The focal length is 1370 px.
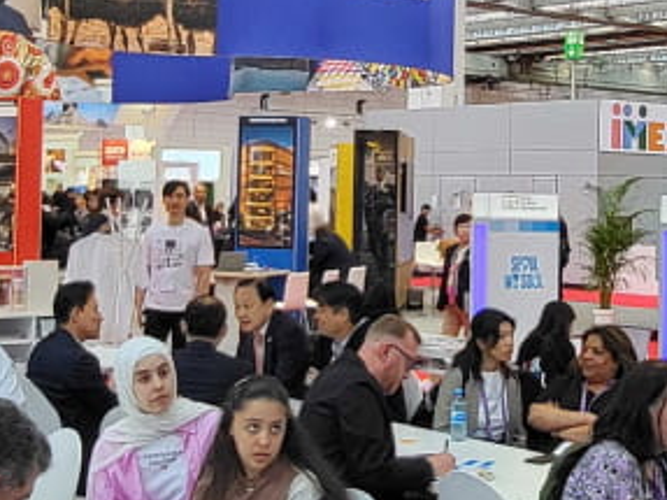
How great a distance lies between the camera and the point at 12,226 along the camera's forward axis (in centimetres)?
1240

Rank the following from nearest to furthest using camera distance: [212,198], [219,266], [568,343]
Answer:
[568,343] < [219,266] < [212,198]

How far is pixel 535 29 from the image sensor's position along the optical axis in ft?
83.3

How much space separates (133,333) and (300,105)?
17.6 m

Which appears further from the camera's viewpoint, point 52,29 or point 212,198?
point 212,198

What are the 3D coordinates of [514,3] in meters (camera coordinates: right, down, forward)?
(3.00, -4.08, 22.33)

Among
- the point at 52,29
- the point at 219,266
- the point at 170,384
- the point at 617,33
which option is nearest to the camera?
the point at 170,384

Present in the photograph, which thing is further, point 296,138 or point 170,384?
point 296,138

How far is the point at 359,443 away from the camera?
429cm

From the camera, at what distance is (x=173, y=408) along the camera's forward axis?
4100 mm

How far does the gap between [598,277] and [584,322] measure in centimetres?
378

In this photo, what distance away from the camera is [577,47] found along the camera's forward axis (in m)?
22.2

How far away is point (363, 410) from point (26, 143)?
8.53 m

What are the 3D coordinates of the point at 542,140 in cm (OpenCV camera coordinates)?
(254, -132, 1644)

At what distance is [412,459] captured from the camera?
171 inches

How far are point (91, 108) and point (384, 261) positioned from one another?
4405 millimetres

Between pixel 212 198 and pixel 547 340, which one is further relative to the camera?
pixel 212 198

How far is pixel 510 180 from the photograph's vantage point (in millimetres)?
16921

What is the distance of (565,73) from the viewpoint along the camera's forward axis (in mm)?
30485

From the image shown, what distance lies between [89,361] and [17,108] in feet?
23.1

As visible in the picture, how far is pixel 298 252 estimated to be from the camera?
1442cm

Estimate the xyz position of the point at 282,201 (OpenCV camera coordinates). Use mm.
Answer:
(-519, -512, 14358)

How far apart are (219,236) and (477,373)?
41.0 ft
